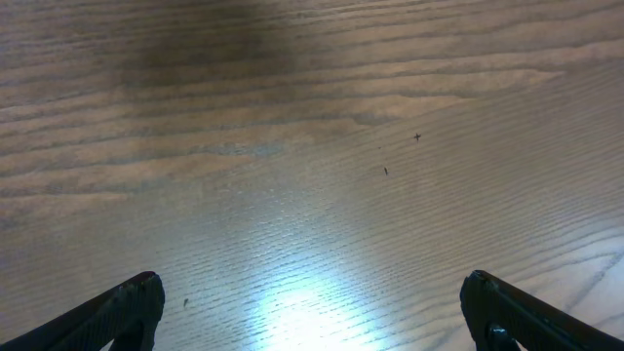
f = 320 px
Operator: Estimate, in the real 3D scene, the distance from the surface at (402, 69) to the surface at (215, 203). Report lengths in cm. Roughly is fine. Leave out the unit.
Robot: 18
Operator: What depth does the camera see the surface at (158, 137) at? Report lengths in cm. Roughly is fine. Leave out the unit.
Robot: 21
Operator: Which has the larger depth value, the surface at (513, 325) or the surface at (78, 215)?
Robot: surface at (78, 215)
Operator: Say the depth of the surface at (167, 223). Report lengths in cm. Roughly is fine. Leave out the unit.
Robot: 21
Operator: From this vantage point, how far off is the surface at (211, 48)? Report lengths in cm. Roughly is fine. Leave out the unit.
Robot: 22
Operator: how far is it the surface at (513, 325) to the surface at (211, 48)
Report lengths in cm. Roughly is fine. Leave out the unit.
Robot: 22
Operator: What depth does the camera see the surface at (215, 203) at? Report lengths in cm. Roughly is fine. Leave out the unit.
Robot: 22
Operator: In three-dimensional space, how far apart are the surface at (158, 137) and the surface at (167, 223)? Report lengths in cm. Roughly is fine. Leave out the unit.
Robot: 6
